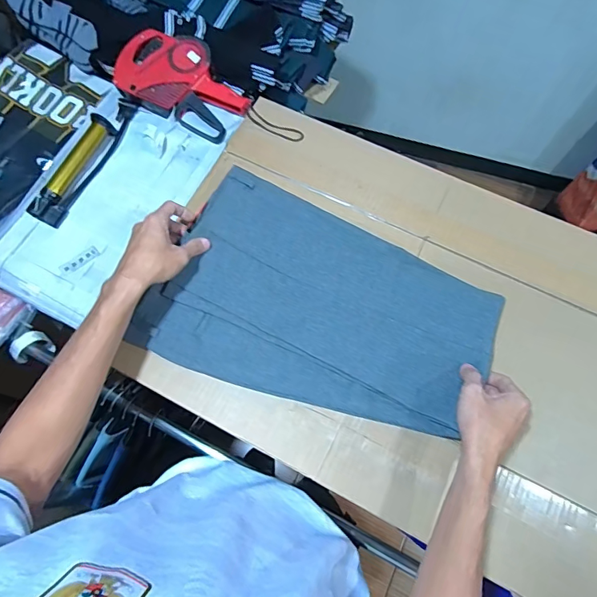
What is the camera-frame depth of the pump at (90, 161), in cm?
69.7
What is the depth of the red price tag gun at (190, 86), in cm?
73.0
